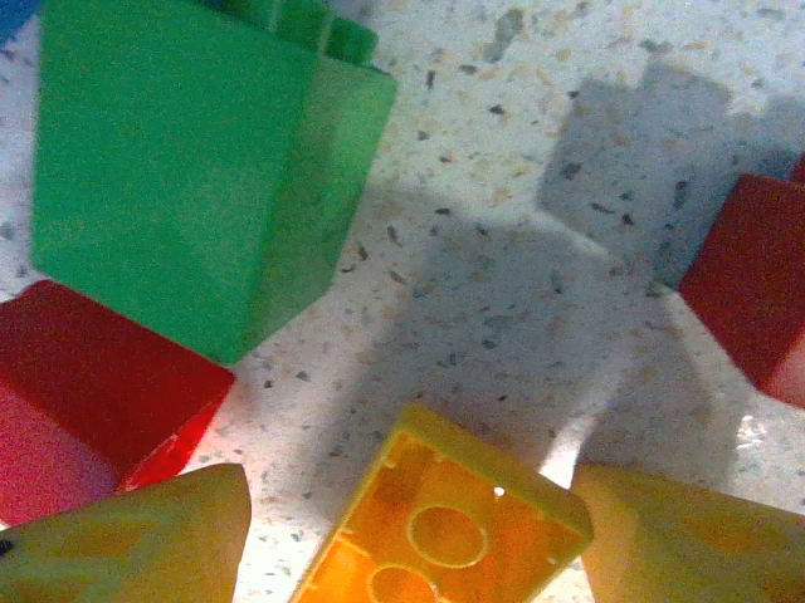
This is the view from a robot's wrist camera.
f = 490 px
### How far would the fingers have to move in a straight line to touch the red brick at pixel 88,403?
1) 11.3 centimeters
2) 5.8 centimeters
2)

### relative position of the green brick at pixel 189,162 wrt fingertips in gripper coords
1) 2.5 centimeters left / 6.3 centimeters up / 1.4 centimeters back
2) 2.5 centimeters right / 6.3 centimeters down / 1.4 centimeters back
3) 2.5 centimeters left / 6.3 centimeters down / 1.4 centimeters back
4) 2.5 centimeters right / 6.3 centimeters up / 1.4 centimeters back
1)

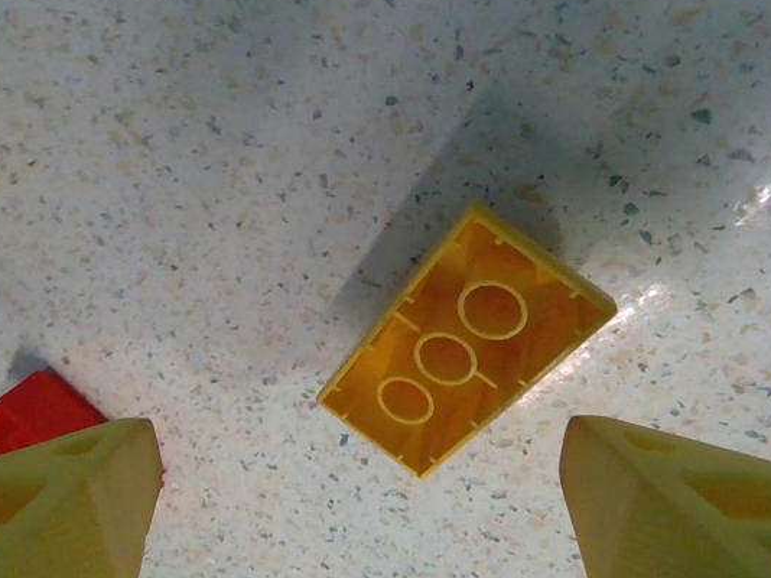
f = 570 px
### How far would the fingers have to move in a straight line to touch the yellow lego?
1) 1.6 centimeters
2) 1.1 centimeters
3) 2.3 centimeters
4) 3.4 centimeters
4)

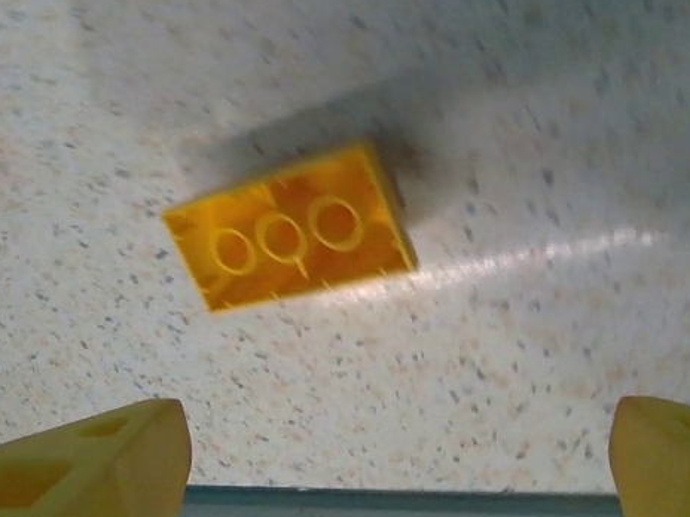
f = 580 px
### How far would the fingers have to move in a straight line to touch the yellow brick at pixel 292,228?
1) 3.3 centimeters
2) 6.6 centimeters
2)

